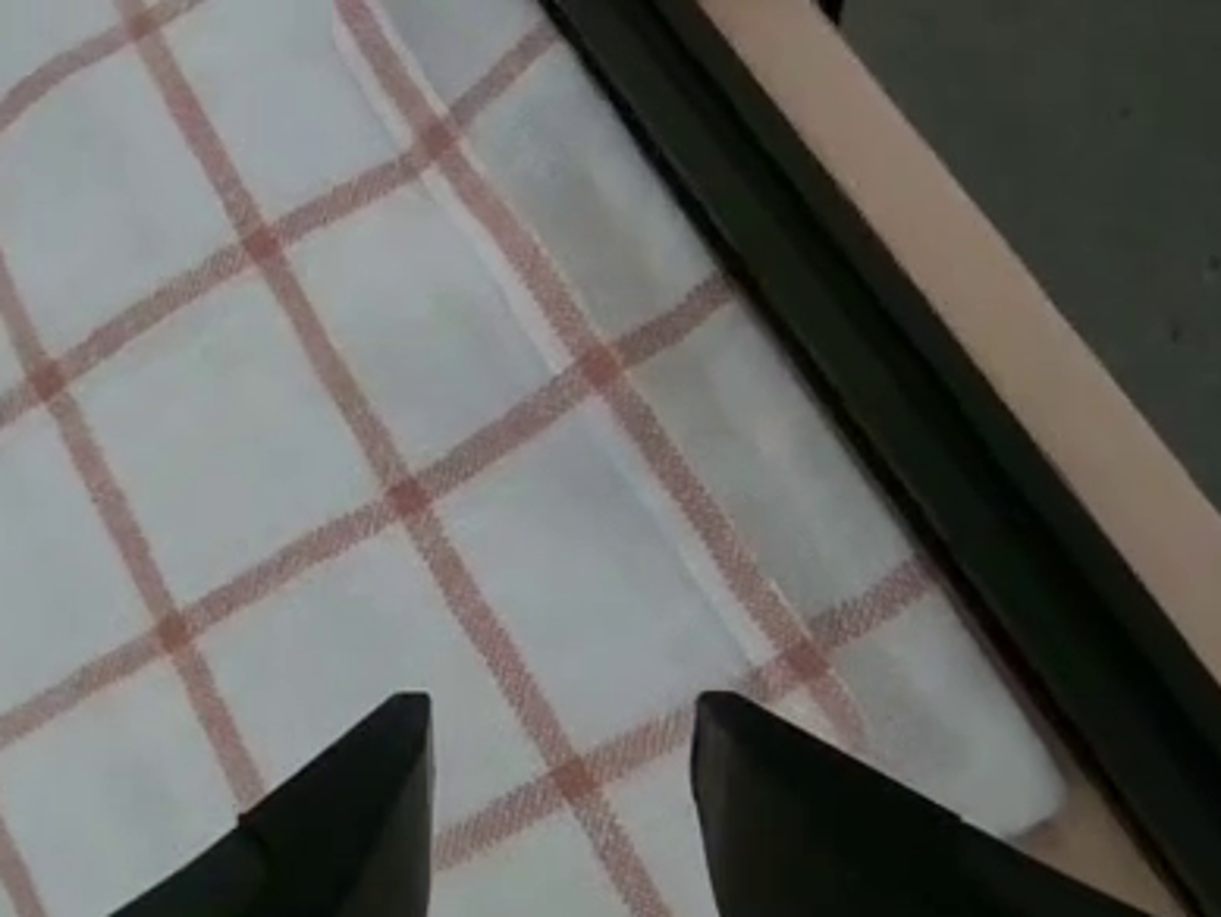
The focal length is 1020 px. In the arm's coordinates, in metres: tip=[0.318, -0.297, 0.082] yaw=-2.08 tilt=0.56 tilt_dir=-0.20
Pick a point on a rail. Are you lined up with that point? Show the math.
Rail: at (955, 472)
Going straight down, the gripper lands at: (618, 744)
Gap right in the picture ≈ 0.061 m
Gap up in the picture ≈ 0.048 m
Picture right, in the arm's axes = (cos(yaw), sin(yaw)) = (cos(-2.08), sin(-2.08)) = (-0.487, -0.873)
Picture up, in the arm's axes = (-sin(yaw), cos(yaw)) = (0.873, -0.487)
Move = gap right × picture right + gap up × picture up = 0.061 × (-0.487, -0.873) + 0.048 × (0.873, -0.487) = (0.012, -0.077) m
Goal = tip + move = (0.318, -0.297) + (0.012, -0.077) = (0.330, -0.374) m
Distance to move = √(0.012² + (-0.077)²) = 0.078 m
Lined up (within 0.02 m)? 0.078 ≥ 0.02, so no
